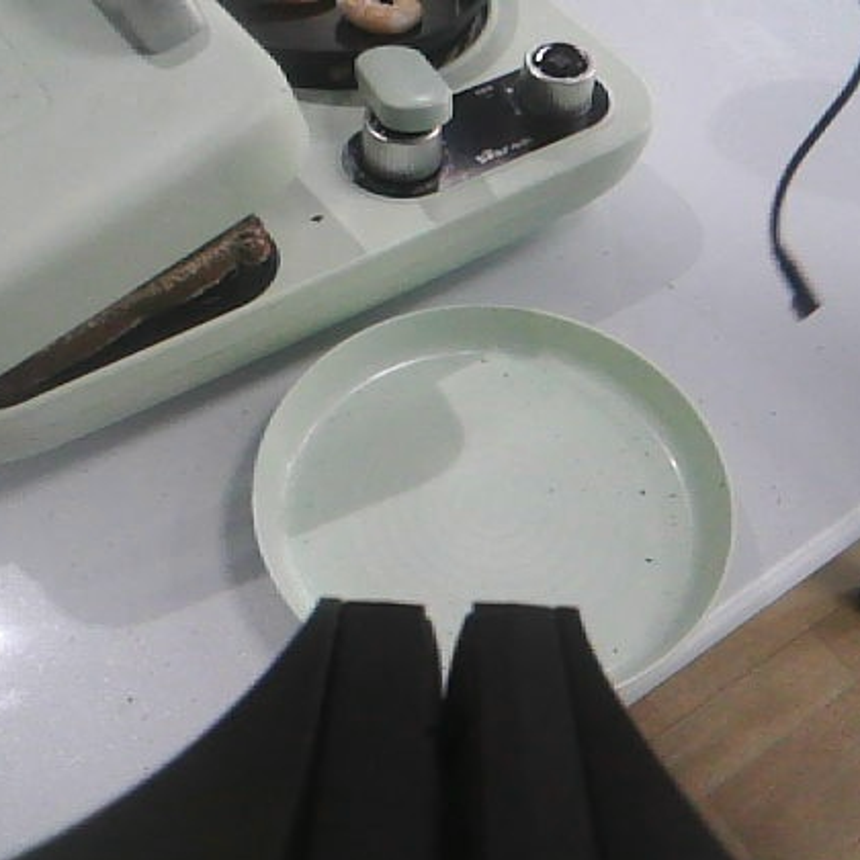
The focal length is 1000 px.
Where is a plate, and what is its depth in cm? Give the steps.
Position in the image: (469, 455)
Edge pixels: (262, 440), (731, 525)
Size in the image = sqrt((731 - 262)^2 + (525 - 440)^2) = 477 px
Real size ≈ 18.4 cm
Distance from the camera = focal length * real size / size in the image = 1000 * 18.4 / 477 = 38.6 cm
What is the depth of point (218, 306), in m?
0.376
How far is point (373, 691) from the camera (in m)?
0.094
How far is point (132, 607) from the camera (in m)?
0.369
